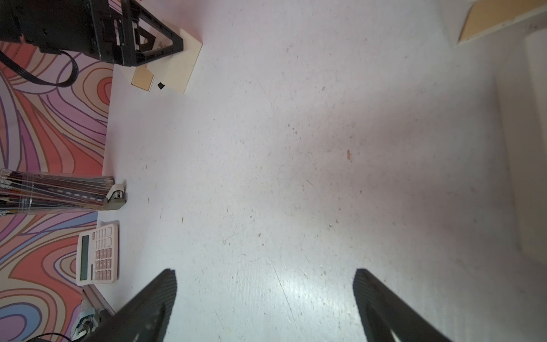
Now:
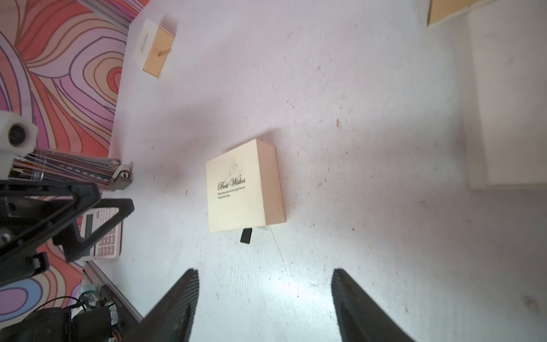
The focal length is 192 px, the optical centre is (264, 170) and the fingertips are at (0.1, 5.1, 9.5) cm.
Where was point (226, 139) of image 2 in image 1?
[223, 164]
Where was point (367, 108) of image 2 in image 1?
[384, 139]
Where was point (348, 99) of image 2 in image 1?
[360, 128]
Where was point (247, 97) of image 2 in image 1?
[243, 117]
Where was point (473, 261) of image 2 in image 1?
out of view
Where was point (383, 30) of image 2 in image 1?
[399, 44]
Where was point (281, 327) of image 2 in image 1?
out of view
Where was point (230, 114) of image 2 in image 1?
[225, 136]
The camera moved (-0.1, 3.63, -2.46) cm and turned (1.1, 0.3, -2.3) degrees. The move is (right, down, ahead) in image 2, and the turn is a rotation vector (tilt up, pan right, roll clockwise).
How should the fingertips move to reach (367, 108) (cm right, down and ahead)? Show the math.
In image 1: (384, 139)
Lens distortion: small
Without the rotation = (384, 139) rotated by (-1.1, -0.3, 2.3) degrees = (383, 148)
Parallax in y = 148 - 108 = 40 px
Pixels from centre = 148 - 170 = -22 px
Depth = (focal length * move down - pixels from centre * move ahead) / parallax = (192 * 3.63 - (-22) * (-2.46)) / 40 = (696.96 - 54.12) / 40 = 642.84 / 40 = 16.1 cm
Right of the camera ≈ 8.7 cm
Down from the camera ≈ -4.9 cm
From the fingertips = (right, down, depth) - fingertips = (8.7, -4.9, 16.1) - (0.1, 5.1, 9.5) = (8.6, -10.0, 6.6) cm
Between the fingers? no
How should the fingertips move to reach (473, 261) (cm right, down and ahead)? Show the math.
In image 1: out of view, so can't triangulate
Estimated depth ≈ 12.0 cm
Right of the camera ≈ 13.1 cm
Down from the camera ≈ 5.3 cm
From the fingertips = (right, down, depth) - fingertips = (13.1, 5.3, 12.0) - (0.1, 5.1, 9.5) = (13.0, 0.2, 2.5) cm
Between the fingers? no
